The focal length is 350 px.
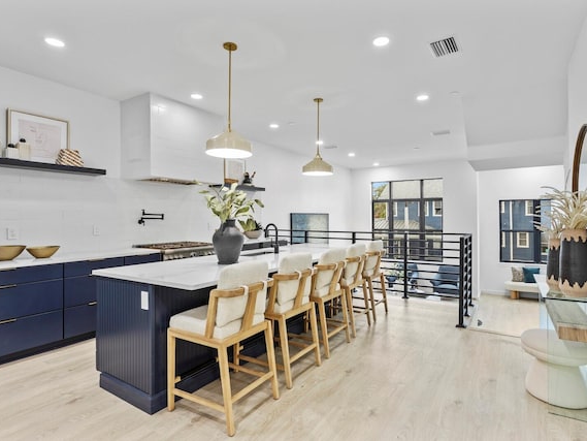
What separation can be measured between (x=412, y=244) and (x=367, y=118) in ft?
17.0

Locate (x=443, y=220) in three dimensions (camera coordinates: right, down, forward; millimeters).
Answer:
(3735, 0, 8584)

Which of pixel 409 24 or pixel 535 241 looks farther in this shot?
pixel 535 241

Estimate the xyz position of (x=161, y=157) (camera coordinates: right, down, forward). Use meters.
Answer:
(-1.60, -0.76, 4.31)

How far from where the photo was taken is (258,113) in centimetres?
483

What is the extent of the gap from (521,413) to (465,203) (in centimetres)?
679

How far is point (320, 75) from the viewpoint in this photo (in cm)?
358

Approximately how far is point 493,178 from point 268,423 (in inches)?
320

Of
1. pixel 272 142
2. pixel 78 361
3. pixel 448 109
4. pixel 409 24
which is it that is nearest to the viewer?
pixel 409 24

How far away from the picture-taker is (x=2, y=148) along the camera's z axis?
3485 millimetres

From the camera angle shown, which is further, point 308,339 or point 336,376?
point 308,339

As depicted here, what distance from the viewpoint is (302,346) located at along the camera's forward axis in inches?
128

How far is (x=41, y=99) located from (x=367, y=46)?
3.45 meters

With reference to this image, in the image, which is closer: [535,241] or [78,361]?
[78,361]

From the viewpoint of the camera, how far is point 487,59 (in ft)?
10.2

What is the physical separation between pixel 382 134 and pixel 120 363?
509 cm

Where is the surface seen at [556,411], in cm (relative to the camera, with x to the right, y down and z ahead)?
(171, 124, 221)

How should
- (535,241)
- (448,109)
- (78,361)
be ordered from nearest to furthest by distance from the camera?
(78,361)
(448,109)
(535,241)

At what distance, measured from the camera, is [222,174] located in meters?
5.21

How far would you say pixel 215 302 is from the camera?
2.04m

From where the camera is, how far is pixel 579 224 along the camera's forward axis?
2.05 m

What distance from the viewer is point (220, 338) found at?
209 cm

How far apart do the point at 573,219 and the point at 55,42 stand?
13.6 feet
